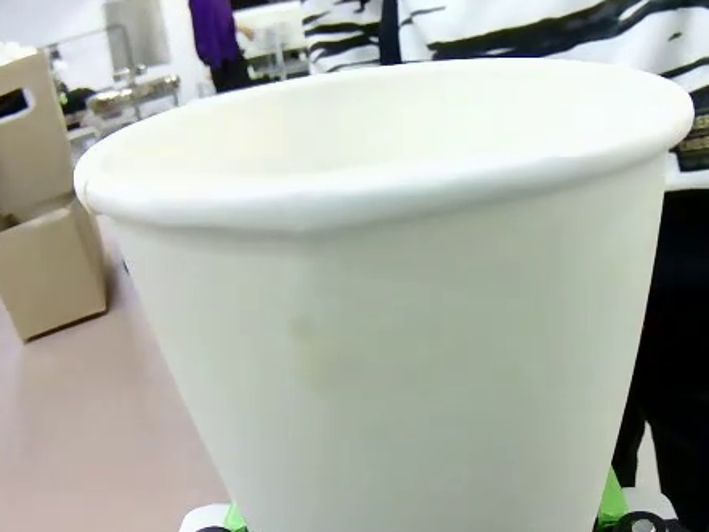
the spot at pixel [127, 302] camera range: 19 inches
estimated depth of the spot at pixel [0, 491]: 10 inches
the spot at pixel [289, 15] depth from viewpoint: 186 inches
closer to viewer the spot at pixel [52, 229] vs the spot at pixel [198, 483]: The spot at pixel [198, 483]
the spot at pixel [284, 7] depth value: 185 inches
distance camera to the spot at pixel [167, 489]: 10 inches
